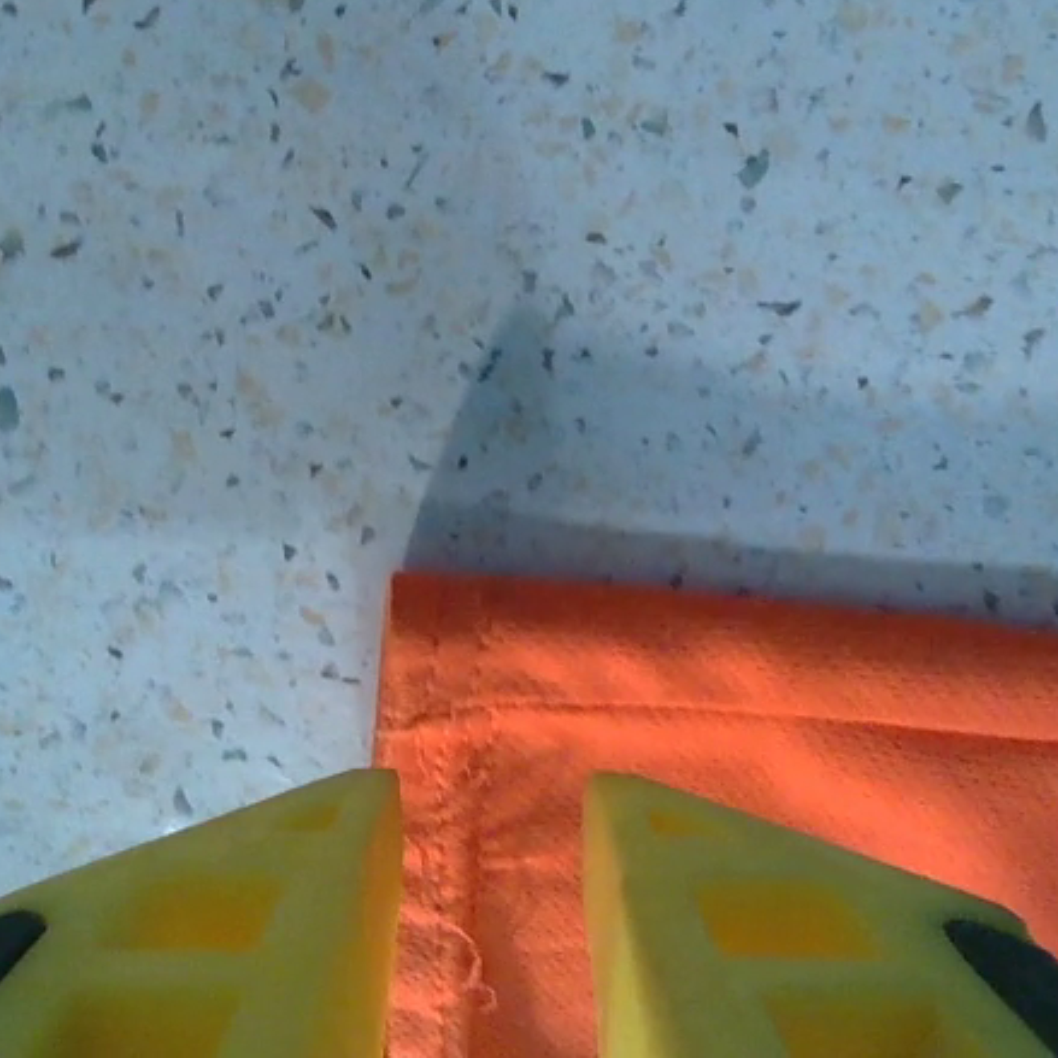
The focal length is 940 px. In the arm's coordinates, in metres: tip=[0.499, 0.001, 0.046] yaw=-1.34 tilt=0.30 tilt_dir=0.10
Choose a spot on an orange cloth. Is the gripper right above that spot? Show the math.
Orange cloth: at (1051, 774)
Spot straight below the gripper: (483, 716)
Offset right in the image ≈ 0.076 m
Offset up in the image ≈ -0.012 m
Image right, in the arm's axes = (cos(yaw), sin(yaw)) = (cos(-1.34), sin(-1.34)) = (0.229, -0.973)
Image up, in the arm's axes = (-sin(yaw), cos(yaw)) = (0.973, 0.229)
Move = offset right × image right + offset up × image up = 0.076 × (0.229, -0.973) + (-0.012) × (0.973, 0.229) = (0.006, -0.077) m
New position = tip + move = (0.499, 0.001) + (0.006, -0.077) = (0.505, -0.076) m
Length of the move = √(0.006² + (-0.077)²) = 0.077 m
Lined up (within 0.02 m)? 0.077 ≥ 0.02, so no
